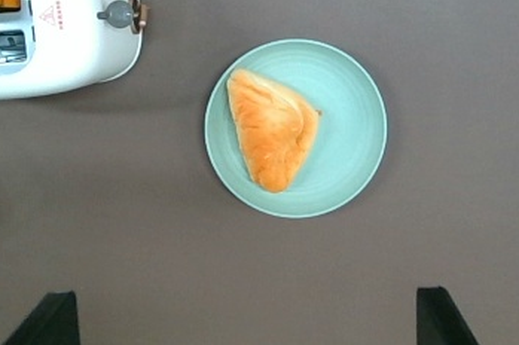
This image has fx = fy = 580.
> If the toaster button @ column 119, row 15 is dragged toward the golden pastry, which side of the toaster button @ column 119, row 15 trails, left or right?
left
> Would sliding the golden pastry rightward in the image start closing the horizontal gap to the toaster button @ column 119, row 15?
no
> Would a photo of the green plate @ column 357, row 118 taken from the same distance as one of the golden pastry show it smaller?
no
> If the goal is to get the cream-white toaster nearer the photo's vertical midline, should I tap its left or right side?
left
